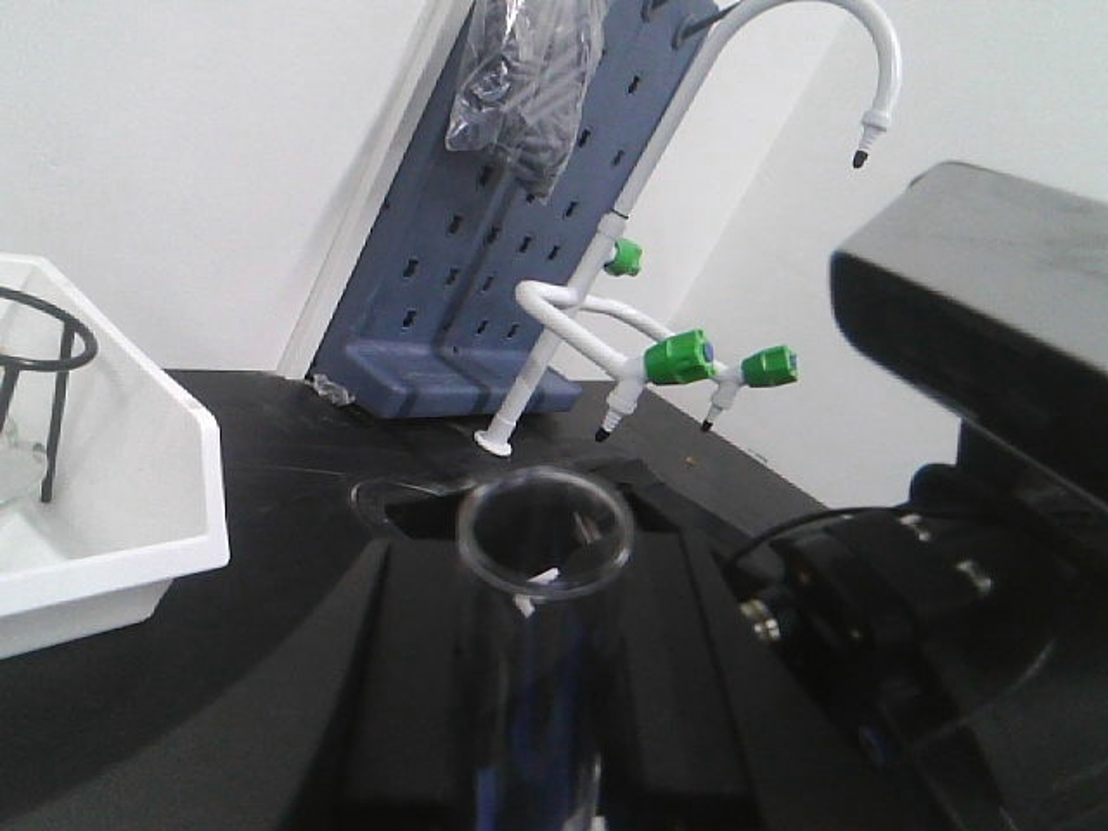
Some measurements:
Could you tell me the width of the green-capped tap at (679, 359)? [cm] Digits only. 5.4
